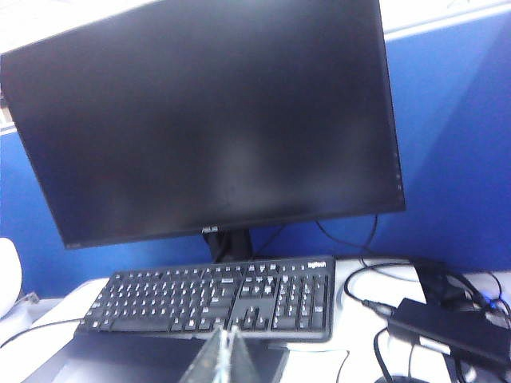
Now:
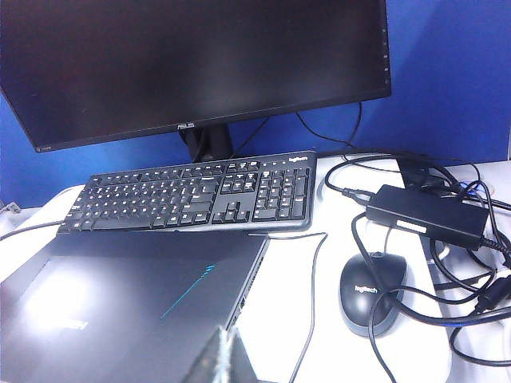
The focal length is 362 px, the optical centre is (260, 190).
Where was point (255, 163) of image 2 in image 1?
[274, 268]
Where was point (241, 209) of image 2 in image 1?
[260, 316]
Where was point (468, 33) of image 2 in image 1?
[475, 151]
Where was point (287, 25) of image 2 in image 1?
[306, 148]
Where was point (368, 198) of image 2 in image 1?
[389, 312]
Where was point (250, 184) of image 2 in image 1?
[269, 290]
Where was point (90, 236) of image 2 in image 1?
[108, 339]
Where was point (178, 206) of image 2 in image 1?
[197, 309]
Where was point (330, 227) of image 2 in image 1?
[352, 342]
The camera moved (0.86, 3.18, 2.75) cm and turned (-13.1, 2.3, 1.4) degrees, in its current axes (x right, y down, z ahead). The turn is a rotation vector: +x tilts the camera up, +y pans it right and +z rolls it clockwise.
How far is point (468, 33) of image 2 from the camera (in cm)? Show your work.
Same point in image 1: (475, 151)
Lens distortion: small
With the camera's turn undone = (475, 151) rotated by (13.1, -2.3, -1.4) degrees = (465, 60)
Shift in y = 60 − 33 = 27 px
Pixels from centre = 60 − 190 = -130 px
Depth = (focal length × move down − pixels from centre × move ahead) / shift = (362 × 3.18 − (-130) × 2.75) / 27 = (1151.16 − (-357.5)) / 27 = 1508.66 / 27 = 55.9 cm
